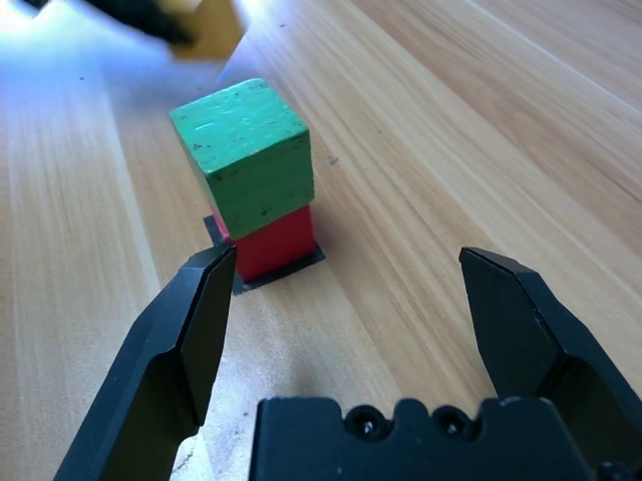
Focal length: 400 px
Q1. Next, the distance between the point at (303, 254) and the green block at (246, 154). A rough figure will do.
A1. Somewhere around 3 inches.

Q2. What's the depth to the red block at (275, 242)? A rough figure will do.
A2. About 7 inches.

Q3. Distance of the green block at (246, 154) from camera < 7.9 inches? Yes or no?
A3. Yes.

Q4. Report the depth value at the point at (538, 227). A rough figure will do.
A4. It's about 8 inches away.

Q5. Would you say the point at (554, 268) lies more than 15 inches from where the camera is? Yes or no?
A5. No.

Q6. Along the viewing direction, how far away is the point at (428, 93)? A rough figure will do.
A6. It's roughly 11 inches from the lens.

